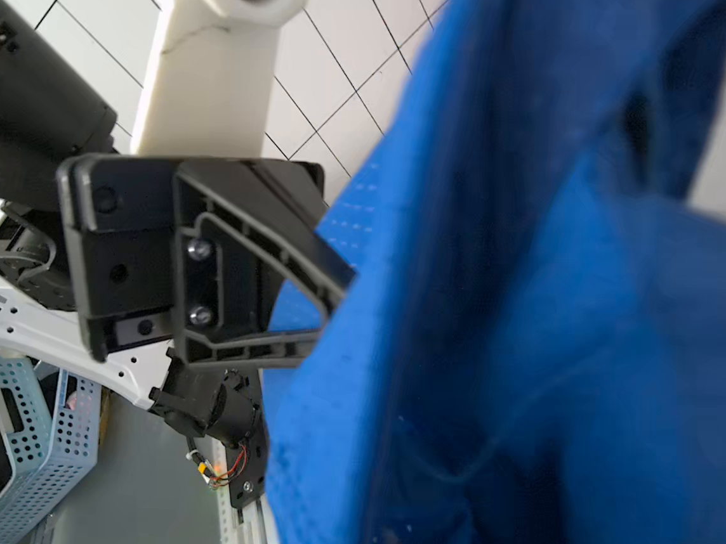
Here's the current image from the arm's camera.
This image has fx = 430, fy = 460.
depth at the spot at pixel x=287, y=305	121 millimetres
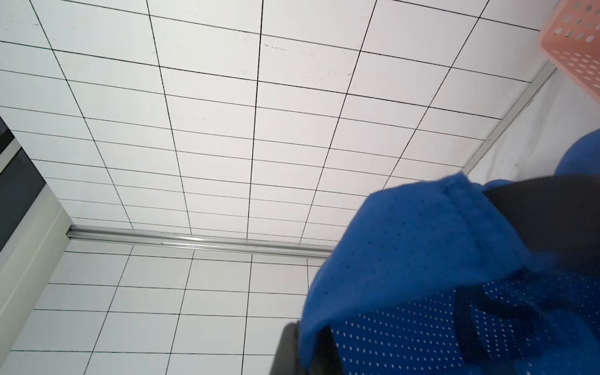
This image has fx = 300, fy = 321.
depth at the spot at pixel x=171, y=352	721 millimetres
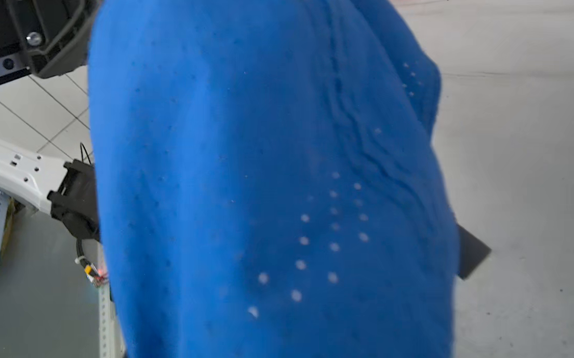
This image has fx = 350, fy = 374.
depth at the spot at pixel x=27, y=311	553 millimetres
